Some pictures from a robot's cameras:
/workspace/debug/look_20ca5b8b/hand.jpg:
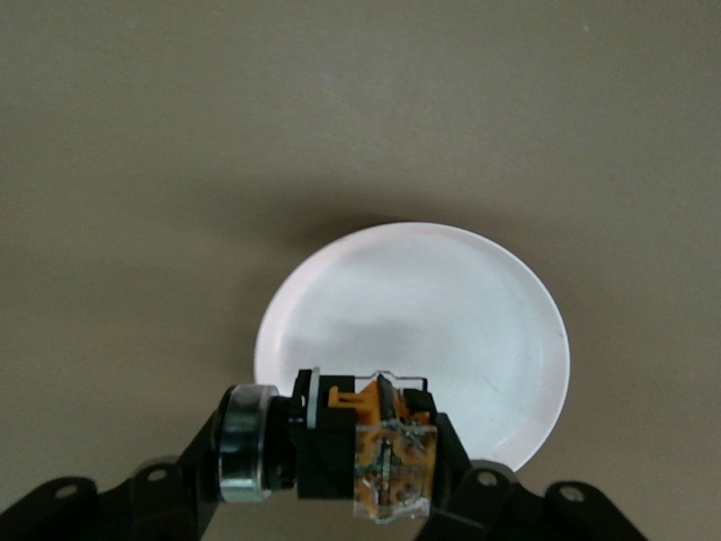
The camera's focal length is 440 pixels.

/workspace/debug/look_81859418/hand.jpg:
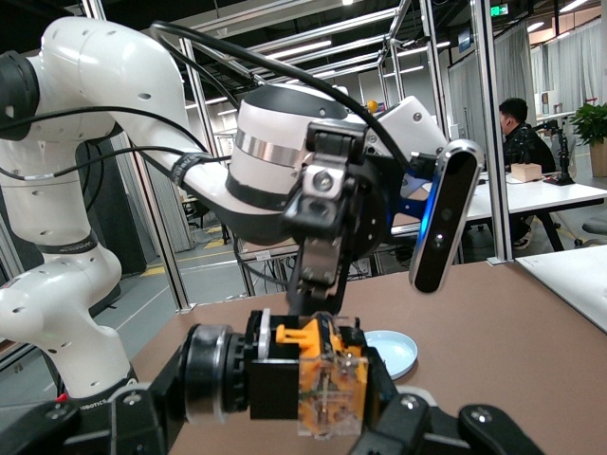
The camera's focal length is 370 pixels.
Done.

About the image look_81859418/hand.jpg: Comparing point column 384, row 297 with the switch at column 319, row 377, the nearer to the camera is the switch at column 319, row 377.
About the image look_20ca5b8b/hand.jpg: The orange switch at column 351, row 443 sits 124 mm from the camera.
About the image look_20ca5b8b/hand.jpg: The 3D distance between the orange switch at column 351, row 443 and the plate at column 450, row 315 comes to 153 mm.
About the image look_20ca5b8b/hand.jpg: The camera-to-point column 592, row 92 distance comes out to 231 mm.
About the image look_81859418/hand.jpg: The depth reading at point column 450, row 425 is 108 mm.
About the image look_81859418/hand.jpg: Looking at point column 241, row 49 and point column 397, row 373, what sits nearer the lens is point column 241, row 49.
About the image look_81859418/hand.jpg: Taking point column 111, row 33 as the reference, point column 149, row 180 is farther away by 864 mm.
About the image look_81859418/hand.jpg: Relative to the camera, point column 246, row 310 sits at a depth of 1246 mm.
